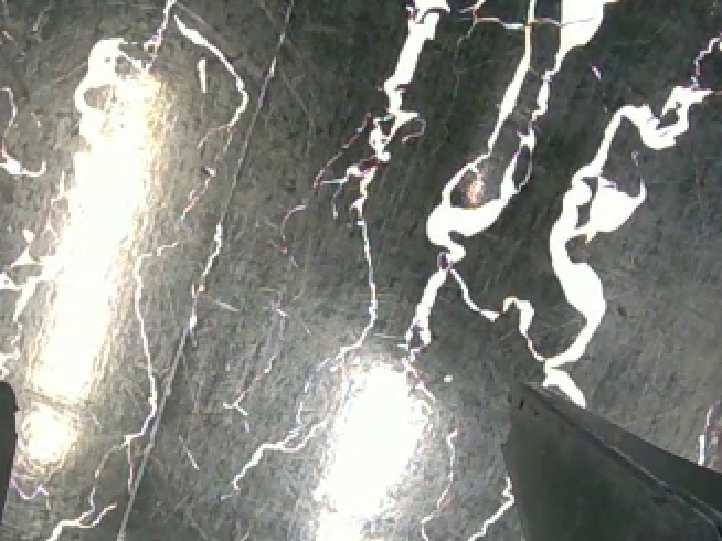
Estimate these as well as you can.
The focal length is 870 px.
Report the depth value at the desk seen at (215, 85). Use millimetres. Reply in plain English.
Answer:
The camera sees the desk seen at (215, 85) at a depth of 294 millimeters.
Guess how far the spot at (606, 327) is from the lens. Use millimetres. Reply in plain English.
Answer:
The distance between the lens and the spot at (606, 327) is 298 millimeters.
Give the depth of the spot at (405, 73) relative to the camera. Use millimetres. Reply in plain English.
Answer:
The estimated depth of the spot at (405, 73) from the camera is 289 millimeters.
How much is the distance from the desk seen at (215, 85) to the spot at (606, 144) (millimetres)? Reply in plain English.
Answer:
The direct distance between the desk seen at (215, 85) and the spot at (606, 144) works out to 130 millimeters.
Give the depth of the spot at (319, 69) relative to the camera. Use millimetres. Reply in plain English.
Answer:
The camera is separated from the spot at (319, 69) by 291 millimeters.
